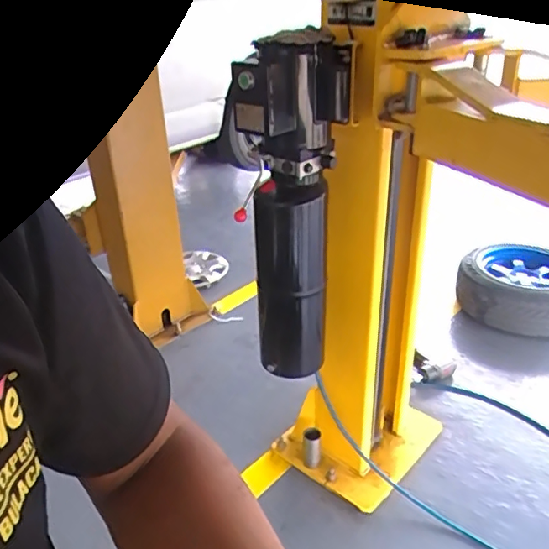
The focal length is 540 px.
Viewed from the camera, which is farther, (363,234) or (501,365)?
(501,365)

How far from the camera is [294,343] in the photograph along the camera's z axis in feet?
4.286

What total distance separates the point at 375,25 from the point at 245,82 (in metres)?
0.304

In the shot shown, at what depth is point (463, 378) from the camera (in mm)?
2020

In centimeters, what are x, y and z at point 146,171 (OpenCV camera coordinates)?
(-49.0, -39.3, 205.3)

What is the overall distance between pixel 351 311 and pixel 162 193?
960 mm

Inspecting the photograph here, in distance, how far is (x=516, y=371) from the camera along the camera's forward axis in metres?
2.155

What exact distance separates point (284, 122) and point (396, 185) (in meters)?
0.340

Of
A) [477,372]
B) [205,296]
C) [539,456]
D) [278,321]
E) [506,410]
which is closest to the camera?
[278,321]

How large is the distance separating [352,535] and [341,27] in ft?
4.307

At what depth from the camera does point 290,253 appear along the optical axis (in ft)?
4.063

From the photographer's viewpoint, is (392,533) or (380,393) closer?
(392,533)

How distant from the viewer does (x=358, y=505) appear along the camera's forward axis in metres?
1.545

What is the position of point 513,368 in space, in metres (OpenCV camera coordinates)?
(0.965, 0.382, 2.169)

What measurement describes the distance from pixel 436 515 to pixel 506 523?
187mm

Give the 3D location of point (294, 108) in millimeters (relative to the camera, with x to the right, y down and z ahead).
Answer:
(43, -362, 1171)

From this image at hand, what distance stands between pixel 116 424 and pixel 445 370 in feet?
6.193

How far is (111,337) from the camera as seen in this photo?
326 millimetres

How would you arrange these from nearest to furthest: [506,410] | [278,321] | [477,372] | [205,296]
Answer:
[278,321] < [506,410] < [477,372] < [205,296]

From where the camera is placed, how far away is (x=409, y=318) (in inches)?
65.46

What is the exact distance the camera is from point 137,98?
1948mm

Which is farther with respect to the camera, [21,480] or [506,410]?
[506,410]

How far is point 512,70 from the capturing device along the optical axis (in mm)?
1426
